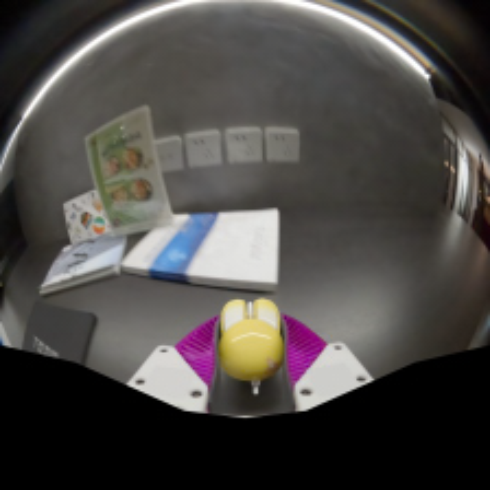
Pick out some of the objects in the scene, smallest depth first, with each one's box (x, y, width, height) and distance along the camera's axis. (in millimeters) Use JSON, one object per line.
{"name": "white blue book", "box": [122, 210, 158, 81], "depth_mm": 347}
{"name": "white wall socket", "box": [155, 136, 29, 37], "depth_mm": 426}
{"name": "white wall socket", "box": [184, 129, 39, 39], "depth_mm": 435}
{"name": "white wall socket", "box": [225, 127, 37, 37], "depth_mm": 442}
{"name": "white wall socket", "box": [265, 127, 35, 35], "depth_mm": 444}

